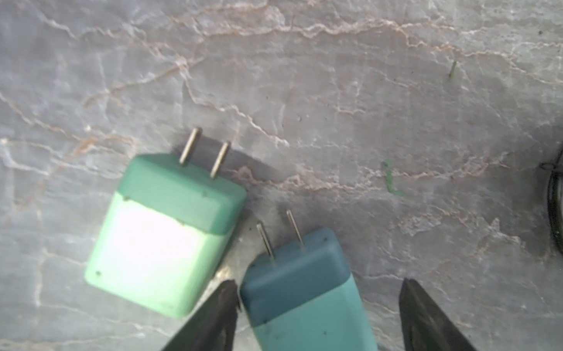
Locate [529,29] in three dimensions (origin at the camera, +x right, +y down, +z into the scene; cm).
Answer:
(12.9, -7.1, 11.3)

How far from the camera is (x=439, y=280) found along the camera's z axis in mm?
123

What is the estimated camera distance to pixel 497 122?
11.7 cm

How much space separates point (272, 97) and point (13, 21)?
0.381 feet

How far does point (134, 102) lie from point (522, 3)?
198mm

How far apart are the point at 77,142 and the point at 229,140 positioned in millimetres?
65

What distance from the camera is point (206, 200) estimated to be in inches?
3.98

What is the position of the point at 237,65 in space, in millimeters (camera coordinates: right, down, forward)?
(-20, -49, 122)

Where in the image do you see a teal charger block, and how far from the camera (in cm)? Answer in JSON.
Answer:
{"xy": [306, 309], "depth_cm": 9.8}

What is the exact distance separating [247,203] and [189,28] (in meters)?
0.08

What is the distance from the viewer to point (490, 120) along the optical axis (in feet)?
0.39

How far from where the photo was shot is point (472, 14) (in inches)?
4.49

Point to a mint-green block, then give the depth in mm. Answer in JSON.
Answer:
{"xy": [161, 234], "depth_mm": 101}

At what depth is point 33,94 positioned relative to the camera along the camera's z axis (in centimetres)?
12.7

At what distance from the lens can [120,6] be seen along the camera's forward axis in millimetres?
123

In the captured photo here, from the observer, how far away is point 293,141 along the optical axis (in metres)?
0.12
